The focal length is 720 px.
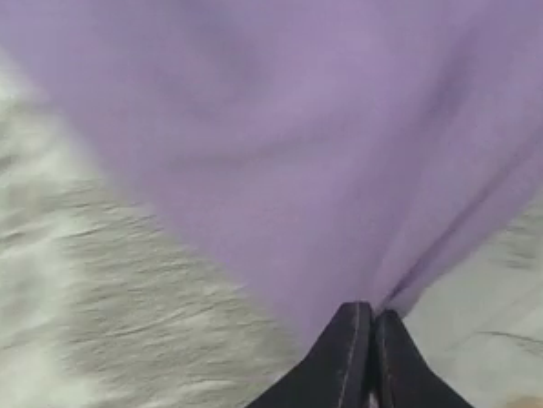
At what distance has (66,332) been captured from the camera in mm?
242

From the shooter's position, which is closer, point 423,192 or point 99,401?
point 423,192

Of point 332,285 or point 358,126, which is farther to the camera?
point 332,285

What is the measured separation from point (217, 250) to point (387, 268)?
51mm

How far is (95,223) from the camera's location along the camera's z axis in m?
0.23

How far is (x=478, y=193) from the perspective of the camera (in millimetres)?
189

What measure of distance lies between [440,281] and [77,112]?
0.374 ft

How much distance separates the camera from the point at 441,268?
0.666 feet

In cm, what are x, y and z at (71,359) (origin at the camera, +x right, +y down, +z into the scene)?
(-6.5, 5.2, 24.6)

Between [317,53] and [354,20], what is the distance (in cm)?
1.3

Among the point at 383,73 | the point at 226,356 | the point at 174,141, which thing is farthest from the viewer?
the point at 226,356

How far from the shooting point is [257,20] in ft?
0.62

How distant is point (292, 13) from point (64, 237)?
0.10m

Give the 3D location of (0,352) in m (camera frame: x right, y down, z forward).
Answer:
(-0.090, 0.050, 0.251)

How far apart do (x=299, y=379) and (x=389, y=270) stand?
107 millimetres

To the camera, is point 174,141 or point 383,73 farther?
point 174,141

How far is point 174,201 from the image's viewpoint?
0.705 feet

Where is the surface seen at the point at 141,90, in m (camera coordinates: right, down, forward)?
(-0.035, -0.031, 0.203)

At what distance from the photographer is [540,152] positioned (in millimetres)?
183

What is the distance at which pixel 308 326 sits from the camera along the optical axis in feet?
0.72

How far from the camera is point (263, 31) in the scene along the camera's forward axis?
0.19m

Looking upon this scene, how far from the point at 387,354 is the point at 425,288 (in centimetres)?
10.1

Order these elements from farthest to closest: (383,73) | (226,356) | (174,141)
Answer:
(226,356)
(174,141)
(383,73)
